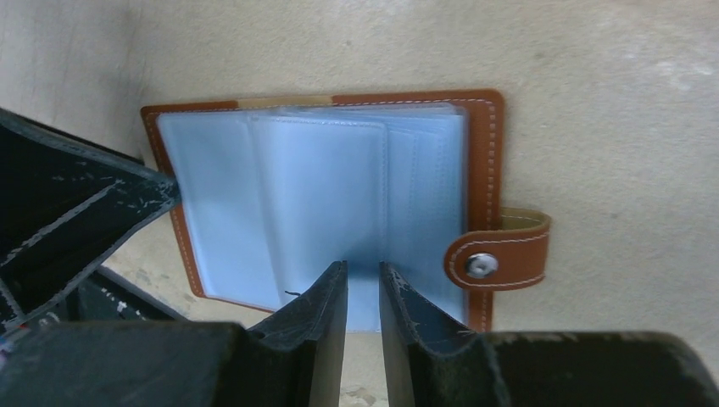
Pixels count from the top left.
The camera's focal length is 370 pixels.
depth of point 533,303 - 140 mm
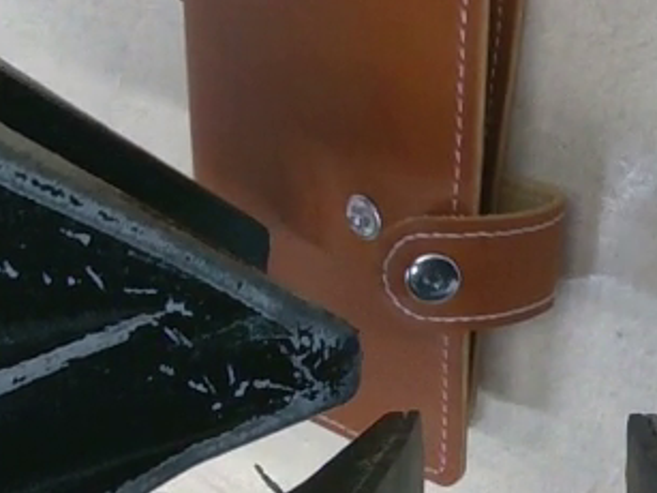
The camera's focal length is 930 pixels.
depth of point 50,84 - 255 mm
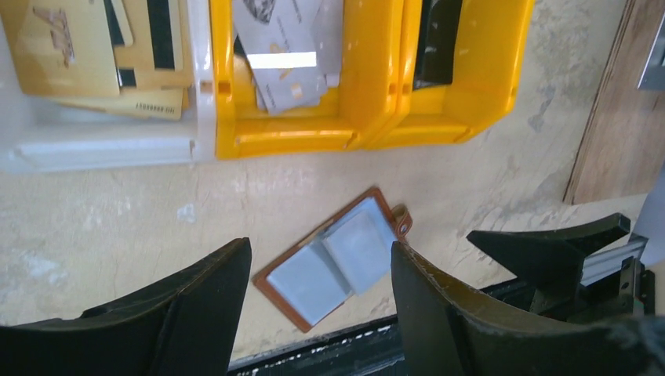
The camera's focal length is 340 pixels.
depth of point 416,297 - 101 mm
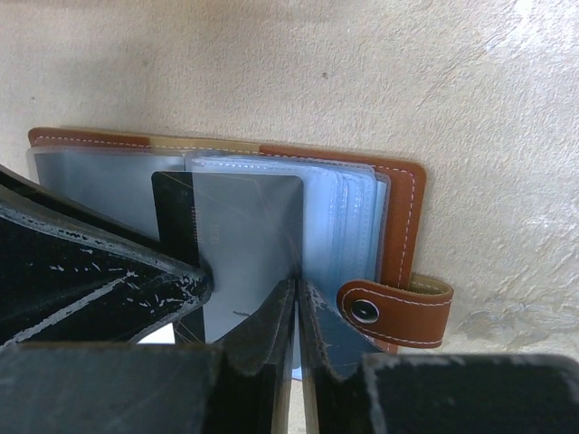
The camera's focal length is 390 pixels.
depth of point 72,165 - 156 mm
